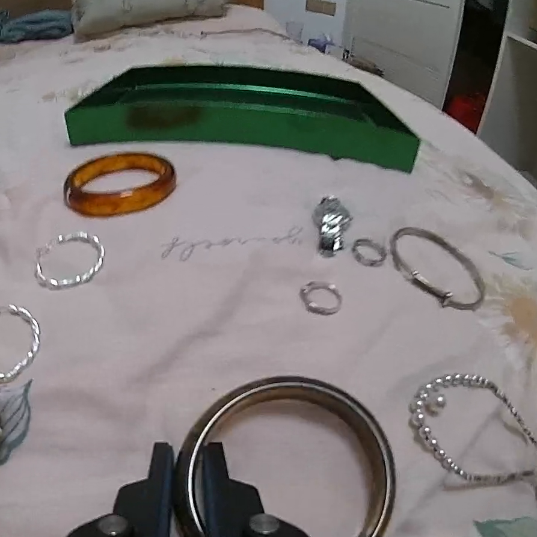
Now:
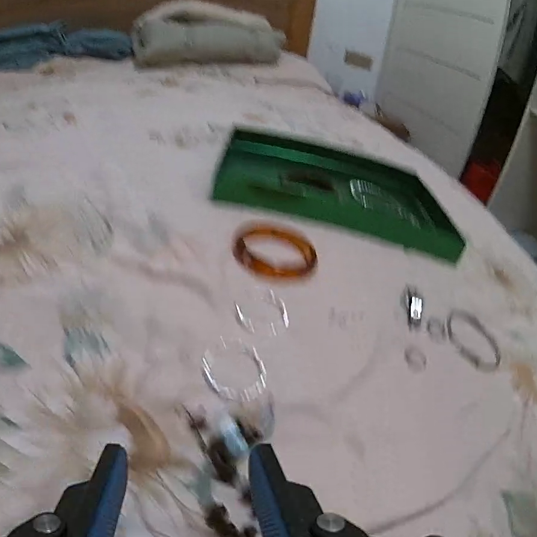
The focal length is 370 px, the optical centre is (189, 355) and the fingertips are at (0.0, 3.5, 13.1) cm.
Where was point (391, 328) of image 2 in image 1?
[283, 257]
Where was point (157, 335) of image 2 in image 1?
out of view
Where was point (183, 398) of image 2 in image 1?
out of view
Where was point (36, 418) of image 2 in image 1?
out of view
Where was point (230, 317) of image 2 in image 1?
[27, 273]
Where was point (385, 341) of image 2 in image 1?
[266, 276]
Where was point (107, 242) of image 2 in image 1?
out of view
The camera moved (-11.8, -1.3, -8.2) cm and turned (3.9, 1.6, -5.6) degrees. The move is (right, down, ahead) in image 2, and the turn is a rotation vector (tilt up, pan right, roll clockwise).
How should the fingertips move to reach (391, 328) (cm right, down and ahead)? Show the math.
Match in image 1: (283, 257)
Lens distortion: too large to triangulate
Depth by eye ≈ 26.9 cm
Right of the camera ≈ 16.5 cm
Down from the camera ≈ -2.2 cm
Offset = (right, down, depth) - fingertips = (16.5, -2.2, 26.9) - (0.0, 3.5, 13.1) = (16.5, -5.7, 13.8) cm
Is that point where the fingertips would close? no
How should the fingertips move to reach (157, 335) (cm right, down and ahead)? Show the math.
Match in image 1: out of view, so can't triangulate
Depth by eye ≈ 24.5 cm
Right of the camera = (x - centre x) · depth / focal length = (157 - 189) · 24.5 / 370 = -2.1 cm
Down from the camera = (y - centre y) · depth / focal length = (335 - 355) · 24.5 / 370 = -1.3 cm
Offset = (right, down, depth) - fingertips = (-2.1, -1.3, 24.5) - (0.0, 3.5, 13.1) = (-2.1, -4.8, 11.4) cm
Is that point where the fingertips would close? no
